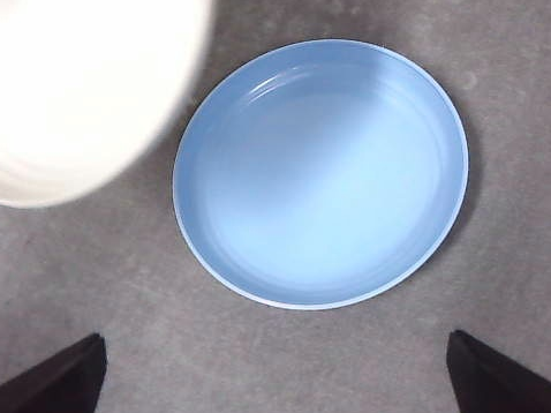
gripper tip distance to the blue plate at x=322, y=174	25.9 centimeters.
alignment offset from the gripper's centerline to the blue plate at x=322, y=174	3.2 centimeters right, then 2.9 centimeters down.
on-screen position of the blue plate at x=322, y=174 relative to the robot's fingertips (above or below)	Above.
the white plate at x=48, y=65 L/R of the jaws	Left.
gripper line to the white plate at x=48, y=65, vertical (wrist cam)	4.9 centimeters up.
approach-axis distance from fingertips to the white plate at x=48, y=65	21.2 centimeters.
